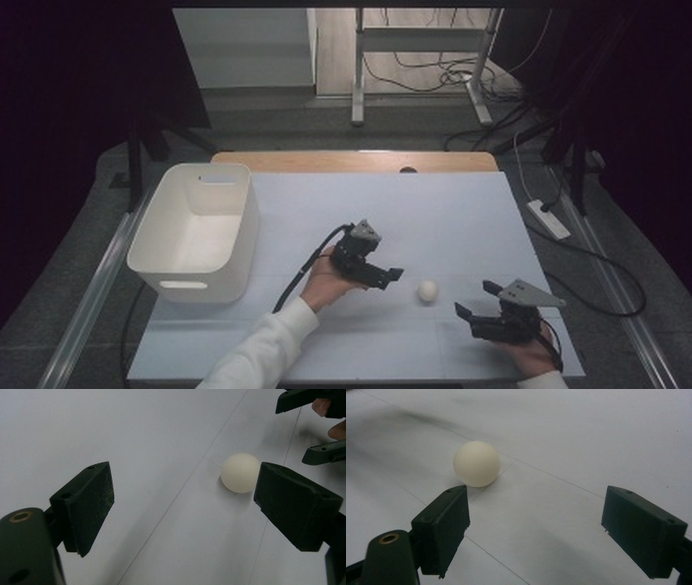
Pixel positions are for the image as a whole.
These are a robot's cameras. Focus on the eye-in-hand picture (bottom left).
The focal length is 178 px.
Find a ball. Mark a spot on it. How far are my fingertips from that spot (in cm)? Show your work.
Where the fingertips would meet: pixel (180, 479), depth ≈ 10.8 cm
Ball: pixel (240, 472), depth ≈ 16.3 cm
Ahead = object depth − fingertip depth = 16.3 − 10.8 = 5.5 cm
Right of the fingertips ≈ 5.7 cm
Down from the fingertips ≈ -0.9 cm
Straight-line distance = √(ahead² + right² + down²) = √(5.5² + 5.7² + (-0.9)²) = 8.0 cm
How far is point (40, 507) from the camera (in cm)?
14.3
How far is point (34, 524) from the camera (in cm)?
6.0
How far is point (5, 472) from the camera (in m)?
0.151
